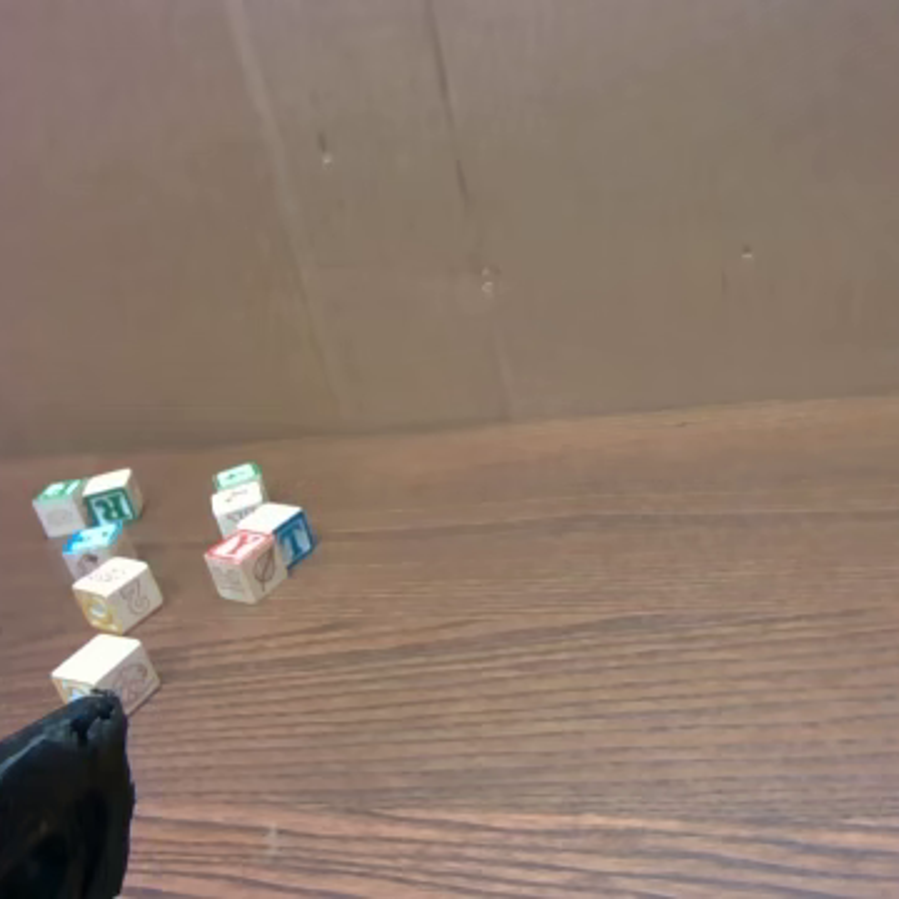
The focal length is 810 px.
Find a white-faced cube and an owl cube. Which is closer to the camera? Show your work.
White-faced cube: pixel (58, 503), depth: about 57.7 cm
Owl cube: pixel (116, 590), depth: about 45.4 cm
Depths: 45.4 < 57.7
Closer: owl cube
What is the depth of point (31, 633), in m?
0.48
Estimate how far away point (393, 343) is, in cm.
64.6
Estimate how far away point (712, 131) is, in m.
0.54
